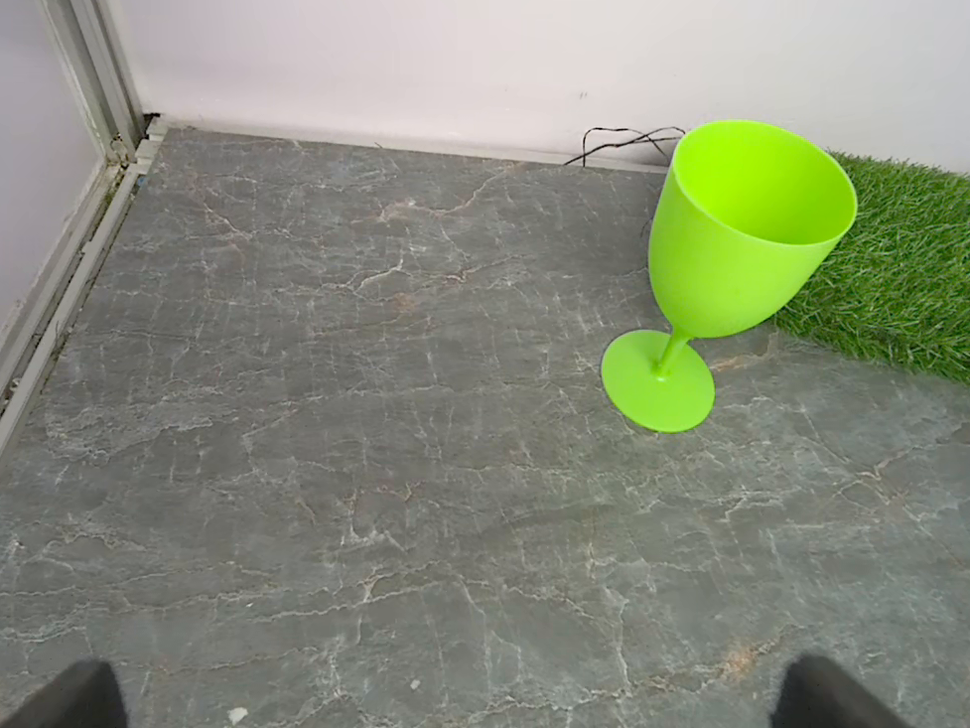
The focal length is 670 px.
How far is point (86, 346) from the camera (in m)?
0.441
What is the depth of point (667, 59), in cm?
53.5
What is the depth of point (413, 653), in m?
0.342
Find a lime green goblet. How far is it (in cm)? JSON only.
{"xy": [740, 240], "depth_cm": 29.6}
